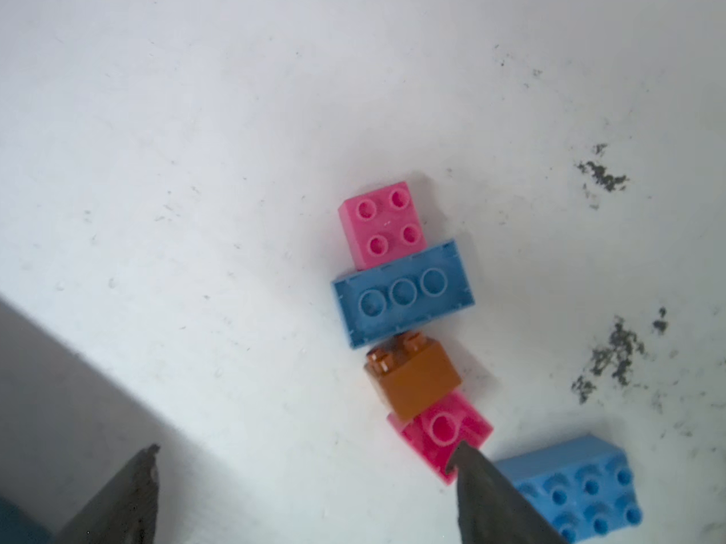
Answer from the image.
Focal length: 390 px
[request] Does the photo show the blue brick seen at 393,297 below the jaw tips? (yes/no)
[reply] No.
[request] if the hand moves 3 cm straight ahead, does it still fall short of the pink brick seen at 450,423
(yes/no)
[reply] yes
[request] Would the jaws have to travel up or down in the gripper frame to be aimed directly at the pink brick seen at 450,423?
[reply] Go down.
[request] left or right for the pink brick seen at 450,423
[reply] Right.
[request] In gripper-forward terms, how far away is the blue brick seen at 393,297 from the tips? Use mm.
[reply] About 93 mm along the axis.
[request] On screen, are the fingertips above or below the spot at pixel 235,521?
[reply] In the camera image, the fingertips are above the spot at pixel 235,521.
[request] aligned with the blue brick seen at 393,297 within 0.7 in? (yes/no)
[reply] no
